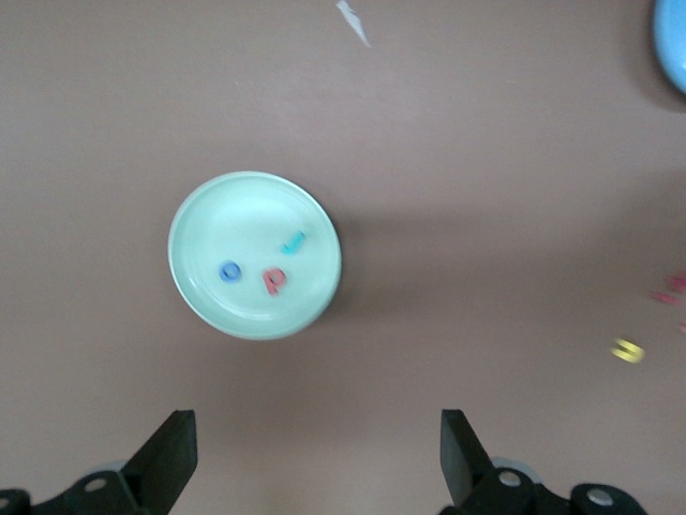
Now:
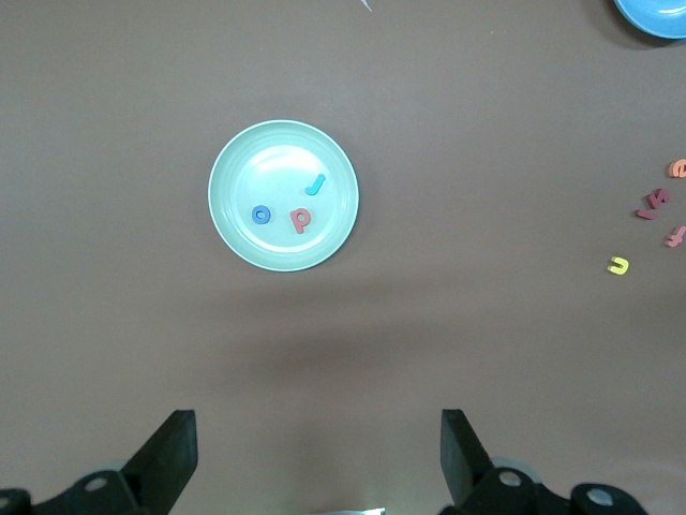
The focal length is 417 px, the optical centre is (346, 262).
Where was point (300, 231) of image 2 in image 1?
[273, 293]
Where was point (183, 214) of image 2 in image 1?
[143, 264]
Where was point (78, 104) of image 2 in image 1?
[21, 134]
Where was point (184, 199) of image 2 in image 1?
[144, 248]
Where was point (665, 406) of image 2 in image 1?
[657, 493]
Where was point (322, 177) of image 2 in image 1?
[301, 235]
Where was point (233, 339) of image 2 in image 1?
[195, 398]
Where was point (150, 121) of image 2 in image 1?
[105, 160]
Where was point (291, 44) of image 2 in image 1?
[271, 80]
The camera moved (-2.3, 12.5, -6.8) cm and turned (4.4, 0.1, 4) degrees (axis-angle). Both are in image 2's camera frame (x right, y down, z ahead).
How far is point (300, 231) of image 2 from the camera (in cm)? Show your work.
Match in image 1: (273, 293)
Lens distortion: small
Corrected for the turn = (273, 293) rotated by (-4.4, -0.1, -4) degrees = (275, 331)
Shift in y = 331 − 231 = 100 px
Pixels from centre = 331 − 262 = 69 px
Depth = (focal length × move down − pixels from centre × move ahead) ÷ shift = (417 × 12.5 − 69 × (-6.8)) ÷ 100 = (5212.5 − (-469.2)) ÷ 100 = 5681.7 ÷ 100 = 56.8 cm
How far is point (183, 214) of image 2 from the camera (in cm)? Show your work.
Match in image 1: (143, 264)
Lens distortion: small
Corrected for the turn = (143, 264) rotated by (-4.4, -0.1, -4) degrees = (143, 310)
Shift in y = 310 − 214 = 96 px
Pixels from centre = 310 − 262 = 48 px
Depth = (focal length × move down − pixels from centre × move ahead) ÷ shift = (417 × 12.5 − 48 × (-6.8)) ÷ 96 = (5212.5 − (-326.4)) ÷ 96 = 5538.9 ÷ 96 = 57.7 cm
